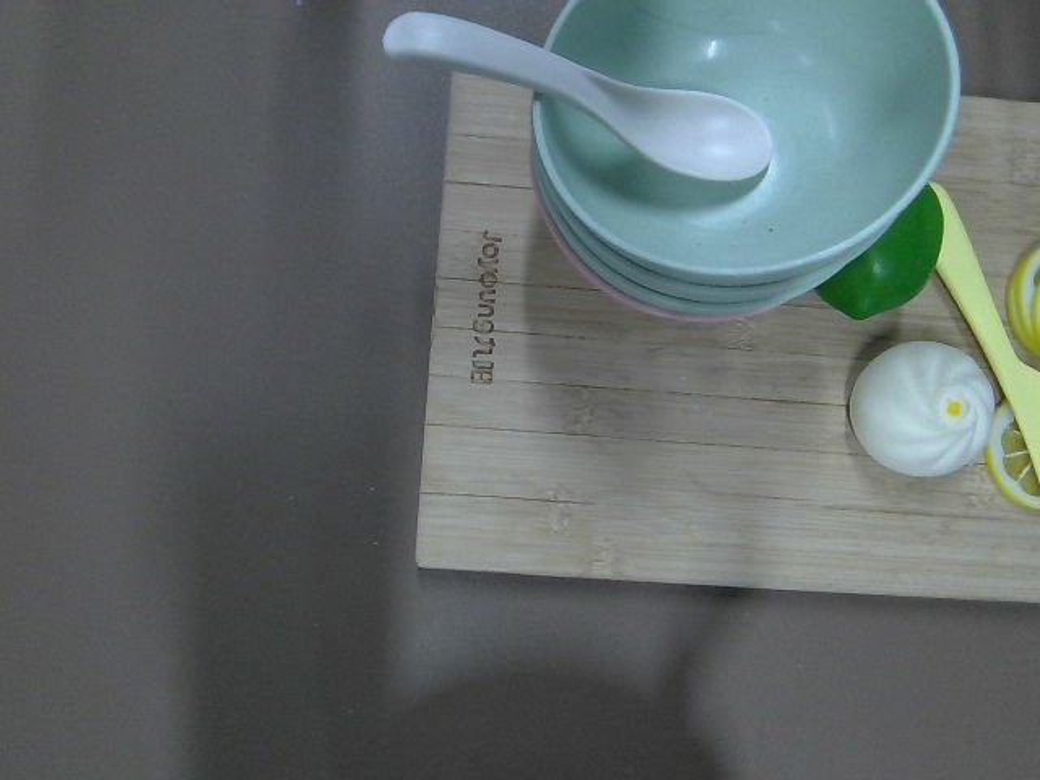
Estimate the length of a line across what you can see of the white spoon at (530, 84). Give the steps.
True span ≈ 15.0 cm
Edges: (383, 41), (770, 155)
Apparent span = √((770 − 383)² + (155 − 41)²) = 403 px
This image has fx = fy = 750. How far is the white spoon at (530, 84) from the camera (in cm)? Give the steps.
Distance from the camera = focal length × true span ÷ apparent span = 750 × 15.0 ÷ 403 = 27.9 cm
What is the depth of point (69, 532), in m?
0.342
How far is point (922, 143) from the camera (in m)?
0.242
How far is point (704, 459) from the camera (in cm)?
34.7
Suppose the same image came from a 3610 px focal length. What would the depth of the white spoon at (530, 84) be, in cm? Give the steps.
Distance from the camera = focal length × true span ÷ apparent span = 3610 × 15.0 ÷ 403 = 134.4 cm
